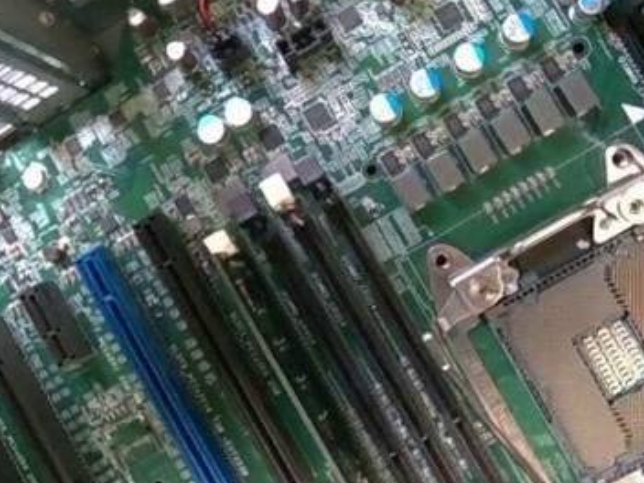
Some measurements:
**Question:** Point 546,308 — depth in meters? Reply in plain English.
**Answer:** Approximately 0.202 metres.

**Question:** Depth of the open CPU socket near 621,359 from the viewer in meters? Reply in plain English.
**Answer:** Around 0.202 metres.

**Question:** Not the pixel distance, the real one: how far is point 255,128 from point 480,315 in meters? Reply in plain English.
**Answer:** roughly 0.084 metres

